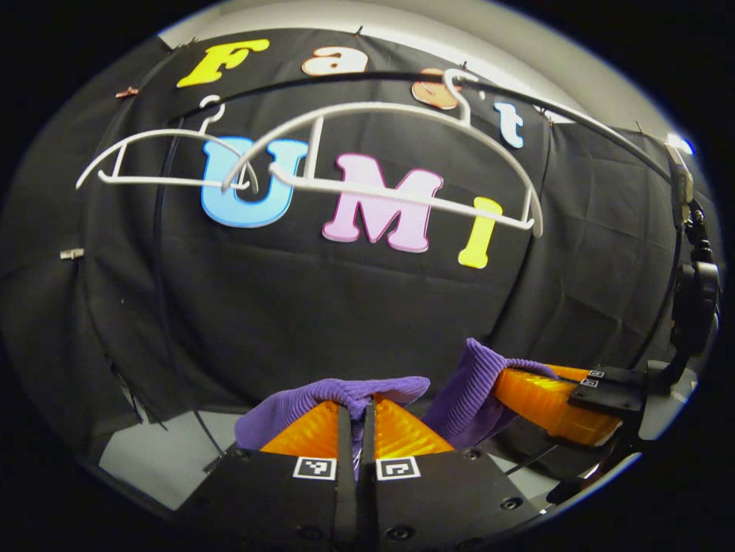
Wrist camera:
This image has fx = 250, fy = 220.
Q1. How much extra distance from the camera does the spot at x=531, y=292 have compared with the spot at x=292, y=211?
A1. 32.0cm

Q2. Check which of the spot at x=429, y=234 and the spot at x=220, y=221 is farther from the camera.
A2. The spot at x=429, y=234

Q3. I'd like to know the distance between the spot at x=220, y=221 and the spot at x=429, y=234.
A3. 64.6cm

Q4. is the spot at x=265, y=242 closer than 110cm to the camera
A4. Yes

